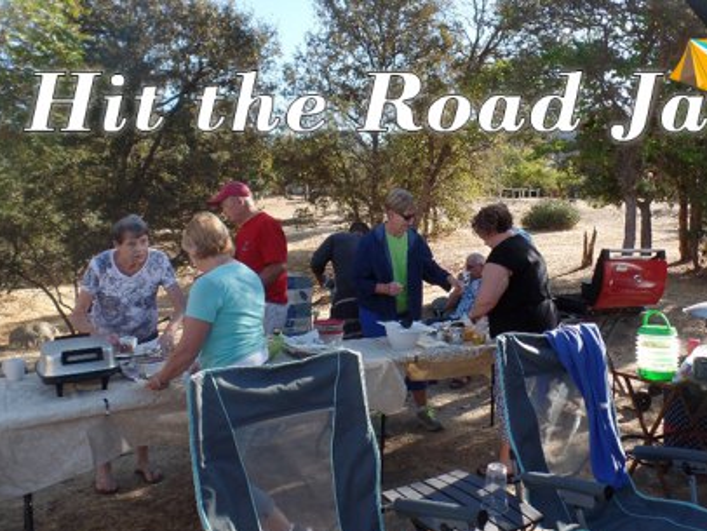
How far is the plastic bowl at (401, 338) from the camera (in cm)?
353.5
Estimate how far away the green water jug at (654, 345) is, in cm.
372.5
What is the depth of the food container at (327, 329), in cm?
353.1
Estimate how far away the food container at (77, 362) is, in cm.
275.2
